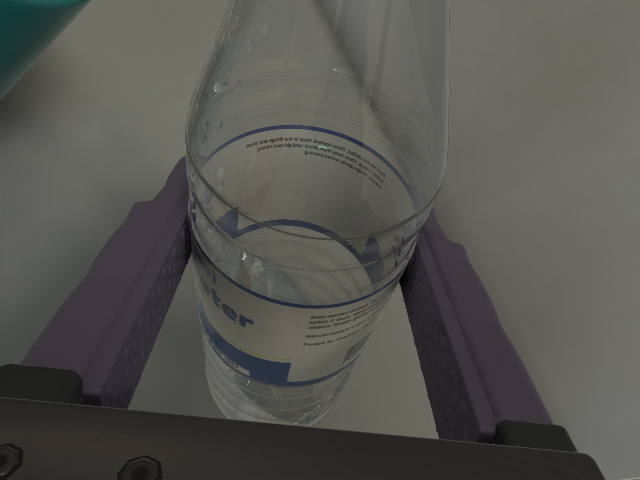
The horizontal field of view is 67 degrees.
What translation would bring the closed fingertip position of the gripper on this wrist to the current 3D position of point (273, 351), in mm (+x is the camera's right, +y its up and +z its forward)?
(-7, -47, -37)

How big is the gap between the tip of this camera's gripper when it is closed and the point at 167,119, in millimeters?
153

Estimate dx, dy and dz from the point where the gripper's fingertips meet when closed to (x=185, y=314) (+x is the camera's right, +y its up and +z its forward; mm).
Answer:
(-60, -53, 68)

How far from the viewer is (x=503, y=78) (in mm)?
533

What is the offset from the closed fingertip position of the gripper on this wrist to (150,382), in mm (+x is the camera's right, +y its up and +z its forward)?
(-67, -78, 38)

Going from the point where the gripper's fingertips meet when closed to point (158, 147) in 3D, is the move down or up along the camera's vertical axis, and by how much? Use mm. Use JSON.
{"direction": "up", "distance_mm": 35}

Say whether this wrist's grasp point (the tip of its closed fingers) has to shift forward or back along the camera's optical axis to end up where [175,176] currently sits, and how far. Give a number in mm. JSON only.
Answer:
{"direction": "back", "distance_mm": 25}

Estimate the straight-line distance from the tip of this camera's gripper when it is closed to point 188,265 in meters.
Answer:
0.108

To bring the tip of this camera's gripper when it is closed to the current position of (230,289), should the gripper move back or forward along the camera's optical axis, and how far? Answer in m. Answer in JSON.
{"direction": "back", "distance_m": 0.052}

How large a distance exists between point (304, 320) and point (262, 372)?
0.117 feet

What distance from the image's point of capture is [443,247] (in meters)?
0.130

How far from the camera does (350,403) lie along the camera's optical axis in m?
0.314

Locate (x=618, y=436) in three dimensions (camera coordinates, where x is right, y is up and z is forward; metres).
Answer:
(0.363, -0.239, 0.582)

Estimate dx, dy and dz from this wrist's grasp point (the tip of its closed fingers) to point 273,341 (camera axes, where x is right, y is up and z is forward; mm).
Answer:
(-6, -43, -41)

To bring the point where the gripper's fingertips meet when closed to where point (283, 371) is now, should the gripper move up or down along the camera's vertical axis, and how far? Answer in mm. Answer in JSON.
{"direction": "down", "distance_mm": 55}

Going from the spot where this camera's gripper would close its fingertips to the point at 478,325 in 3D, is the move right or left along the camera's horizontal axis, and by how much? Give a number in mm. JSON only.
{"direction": "right", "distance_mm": 40}

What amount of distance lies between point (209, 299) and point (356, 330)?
0.134 feet

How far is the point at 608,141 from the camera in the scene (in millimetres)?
507

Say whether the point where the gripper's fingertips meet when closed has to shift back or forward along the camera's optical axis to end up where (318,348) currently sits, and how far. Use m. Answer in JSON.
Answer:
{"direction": "back", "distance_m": 0.038}

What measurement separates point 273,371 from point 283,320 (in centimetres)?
3.1
